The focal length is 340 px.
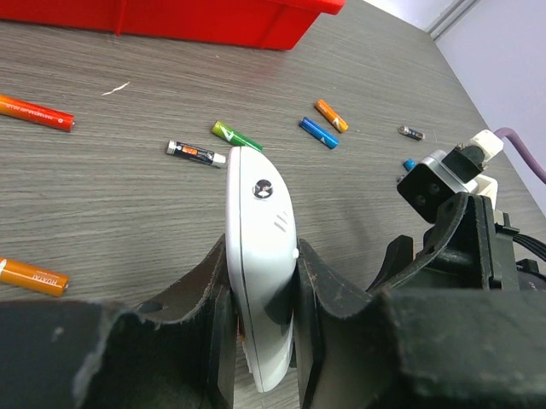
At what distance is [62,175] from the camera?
0.625 ft

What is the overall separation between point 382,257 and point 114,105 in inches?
9.82

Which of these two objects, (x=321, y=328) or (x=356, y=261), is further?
(x=356, y=261)

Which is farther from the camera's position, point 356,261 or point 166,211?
point 356,261

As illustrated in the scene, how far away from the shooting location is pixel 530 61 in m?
0.615

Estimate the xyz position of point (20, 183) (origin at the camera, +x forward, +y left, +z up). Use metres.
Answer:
(0.177, 0.136, 0.012)

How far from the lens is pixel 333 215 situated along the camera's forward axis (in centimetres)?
29.5

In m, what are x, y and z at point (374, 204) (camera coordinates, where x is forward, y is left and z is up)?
(0.333, -0.101, 0.001)

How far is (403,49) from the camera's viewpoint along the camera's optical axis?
1.965 feet

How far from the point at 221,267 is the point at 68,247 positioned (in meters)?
0.112

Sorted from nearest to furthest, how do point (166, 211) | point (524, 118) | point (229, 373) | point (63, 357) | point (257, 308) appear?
point (63, 357) < point (257, 308) < point (229, 373) < point (166, 211) < point (524, 118)

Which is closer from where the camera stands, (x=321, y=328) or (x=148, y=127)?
(x=321, y=328)

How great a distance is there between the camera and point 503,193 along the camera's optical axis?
0.526 metres

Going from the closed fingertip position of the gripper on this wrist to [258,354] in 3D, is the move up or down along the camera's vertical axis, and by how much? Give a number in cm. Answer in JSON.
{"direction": "down", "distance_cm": 3.4}

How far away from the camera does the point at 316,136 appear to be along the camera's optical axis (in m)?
0.331

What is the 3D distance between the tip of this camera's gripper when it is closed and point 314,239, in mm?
125

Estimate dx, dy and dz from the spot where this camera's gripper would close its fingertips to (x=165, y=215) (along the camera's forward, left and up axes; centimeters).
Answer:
(6.3, 6.6, 1.3)

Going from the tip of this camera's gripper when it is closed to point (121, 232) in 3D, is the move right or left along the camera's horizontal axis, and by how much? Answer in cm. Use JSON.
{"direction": "left", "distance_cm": 8.5}

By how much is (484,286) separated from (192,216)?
17.0 centimetres

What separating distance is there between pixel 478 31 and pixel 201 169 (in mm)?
734

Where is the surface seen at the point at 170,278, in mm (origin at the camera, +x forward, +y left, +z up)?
(195, 60, -42)

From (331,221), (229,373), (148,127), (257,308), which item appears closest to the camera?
(257,308)

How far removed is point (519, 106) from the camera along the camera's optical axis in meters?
0.628

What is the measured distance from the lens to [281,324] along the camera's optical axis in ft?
0.360

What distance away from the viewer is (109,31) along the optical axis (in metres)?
0.259

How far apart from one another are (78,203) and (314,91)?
27.5cm

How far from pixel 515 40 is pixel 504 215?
64.9cm
